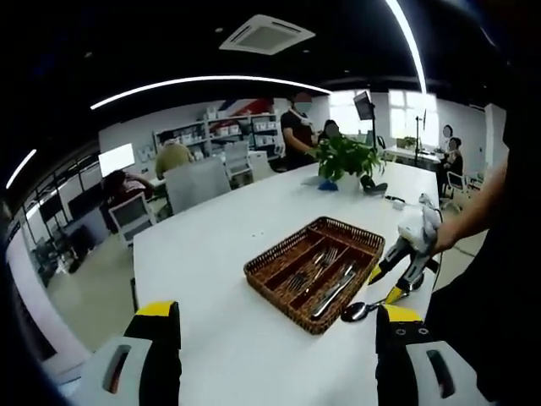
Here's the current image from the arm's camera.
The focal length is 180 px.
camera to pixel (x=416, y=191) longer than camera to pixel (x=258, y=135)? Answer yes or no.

No.

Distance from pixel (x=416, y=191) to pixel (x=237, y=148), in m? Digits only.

2.502

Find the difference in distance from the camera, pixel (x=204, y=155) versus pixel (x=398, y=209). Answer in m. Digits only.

3.883

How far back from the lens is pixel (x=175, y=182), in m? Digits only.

1.036

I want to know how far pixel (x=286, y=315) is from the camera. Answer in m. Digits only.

0.352

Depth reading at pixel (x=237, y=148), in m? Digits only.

2.603

